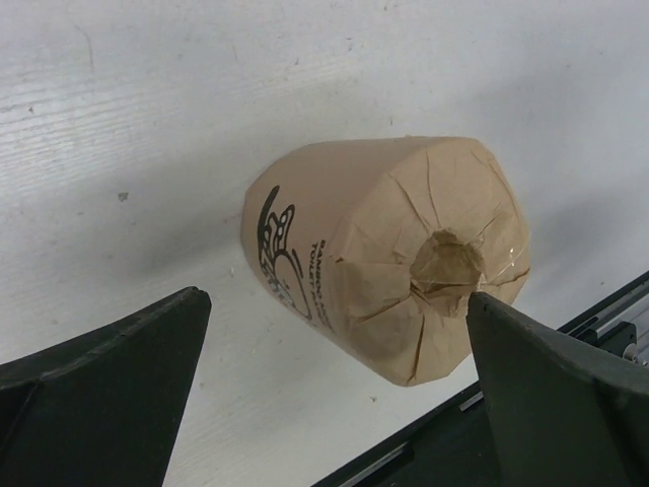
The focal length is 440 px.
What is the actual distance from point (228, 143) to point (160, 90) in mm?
41

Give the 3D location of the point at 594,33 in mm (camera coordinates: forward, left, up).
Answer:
(357, -229, 178)

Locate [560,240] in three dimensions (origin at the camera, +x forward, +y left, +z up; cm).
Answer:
(37.9, -21.1, 0.2)

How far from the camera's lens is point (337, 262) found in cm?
15.5

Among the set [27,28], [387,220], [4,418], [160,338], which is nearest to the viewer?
[4,418]

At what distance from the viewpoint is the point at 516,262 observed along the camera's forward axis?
193mm

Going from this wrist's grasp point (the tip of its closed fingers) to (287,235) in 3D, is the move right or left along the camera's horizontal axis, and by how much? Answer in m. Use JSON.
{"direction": "left", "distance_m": 0.020}

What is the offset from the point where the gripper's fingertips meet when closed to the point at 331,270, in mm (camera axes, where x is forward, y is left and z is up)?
(9, 1, 9)

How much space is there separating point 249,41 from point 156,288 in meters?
0.142

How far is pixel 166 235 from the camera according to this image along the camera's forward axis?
0.778 ft

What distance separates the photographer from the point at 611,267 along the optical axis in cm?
42.1

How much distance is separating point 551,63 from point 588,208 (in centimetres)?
13.7

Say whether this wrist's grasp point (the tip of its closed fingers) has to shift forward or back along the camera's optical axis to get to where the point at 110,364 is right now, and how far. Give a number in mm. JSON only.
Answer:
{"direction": "back", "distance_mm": 56}

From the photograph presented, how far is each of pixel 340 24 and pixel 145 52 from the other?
0.111 metres

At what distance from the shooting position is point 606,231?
1.338 feet

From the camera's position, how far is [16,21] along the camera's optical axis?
197mm

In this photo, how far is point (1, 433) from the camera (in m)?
0.065

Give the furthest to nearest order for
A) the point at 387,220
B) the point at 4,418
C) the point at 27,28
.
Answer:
the point at 27,28 > the point at 387,220 > the point at 4,418

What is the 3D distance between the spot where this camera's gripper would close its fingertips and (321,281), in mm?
18

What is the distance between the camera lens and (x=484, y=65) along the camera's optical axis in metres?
0.312

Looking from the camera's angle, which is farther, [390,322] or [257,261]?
[257,261]

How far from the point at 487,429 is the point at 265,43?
33.6 cm

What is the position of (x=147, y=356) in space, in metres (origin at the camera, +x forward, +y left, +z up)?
(0.109, 0.043, -0.028)

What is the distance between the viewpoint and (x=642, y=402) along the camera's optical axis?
0.056m

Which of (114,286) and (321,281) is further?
(114,286)

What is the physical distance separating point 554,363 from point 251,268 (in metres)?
0.194

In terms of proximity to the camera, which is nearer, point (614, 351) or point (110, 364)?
point (110, 364)
